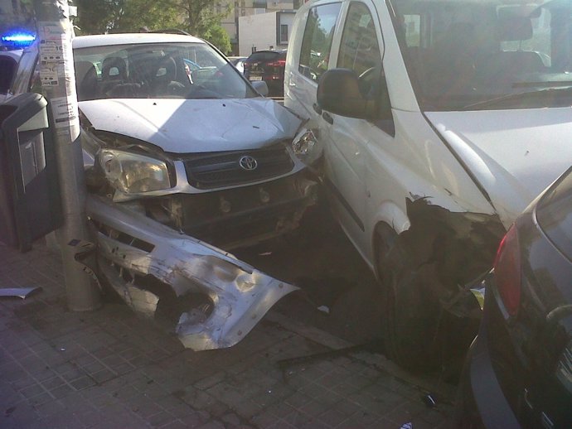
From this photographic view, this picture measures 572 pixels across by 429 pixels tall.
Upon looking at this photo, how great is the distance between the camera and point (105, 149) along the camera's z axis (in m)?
4.01

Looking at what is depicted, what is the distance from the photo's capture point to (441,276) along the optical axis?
3025 millimetres

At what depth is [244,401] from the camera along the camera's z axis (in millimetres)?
3246

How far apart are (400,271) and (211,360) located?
131cm

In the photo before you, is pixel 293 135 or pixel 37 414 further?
pixel 293 135

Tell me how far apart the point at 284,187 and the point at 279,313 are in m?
0.93

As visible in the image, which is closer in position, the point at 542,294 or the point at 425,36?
the point at 542,294

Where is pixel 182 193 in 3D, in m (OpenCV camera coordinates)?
(-0.66, -0.13, 3.81)

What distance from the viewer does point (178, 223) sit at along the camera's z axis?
3859 mm

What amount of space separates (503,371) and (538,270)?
34cm

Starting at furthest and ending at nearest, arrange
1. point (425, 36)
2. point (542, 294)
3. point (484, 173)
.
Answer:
point (425, 36)
point (484, 173)
point (542, 294)

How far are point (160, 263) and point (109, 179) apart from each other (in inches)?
29.7

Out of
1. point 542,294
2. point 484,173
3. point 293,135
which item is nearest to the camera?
point 542,294

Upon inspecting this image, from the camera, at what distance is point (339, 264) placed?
516 cm

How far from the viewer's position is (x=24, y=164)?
3648mm

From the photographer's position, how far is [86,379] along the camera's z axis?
3467mm

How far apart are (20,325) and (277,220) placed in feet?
6.33

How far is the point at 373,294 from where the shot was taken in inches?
181

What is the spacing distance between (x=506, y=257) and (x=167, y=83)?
12.5 feet

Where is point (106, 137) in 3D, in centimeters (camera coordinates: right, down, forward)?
(-124, -54, 414)

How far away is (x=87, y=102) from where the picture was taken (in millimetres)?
4617

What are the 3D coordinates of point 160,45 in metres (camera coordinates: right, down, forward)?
(-1.16, -1.56, 5.54)

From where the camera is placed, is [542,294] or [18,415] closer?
[542,294]
